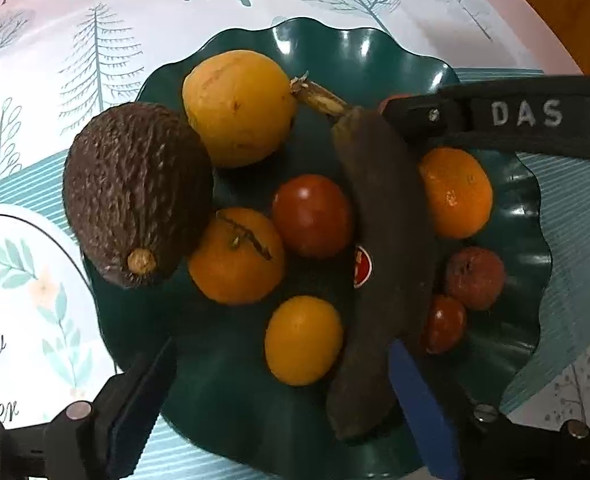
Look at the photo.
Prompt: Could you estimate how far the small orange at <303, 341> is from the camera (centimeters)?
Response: I'd say 13 cm.

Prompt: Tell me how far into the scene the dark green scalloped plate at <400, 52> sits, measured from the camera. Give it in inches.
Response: 7 in.

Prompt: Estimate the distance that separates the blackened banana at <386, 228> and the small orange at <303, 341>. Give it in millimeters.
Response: Just about 55 mm.

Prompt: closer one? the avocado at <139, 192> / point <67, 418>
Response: Closer: point <67, 418>

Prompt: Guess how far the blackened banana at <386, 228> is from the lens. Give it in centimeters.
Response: Roughly 14 cm.

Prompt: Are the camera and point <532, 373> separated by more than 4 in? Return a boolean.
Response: true

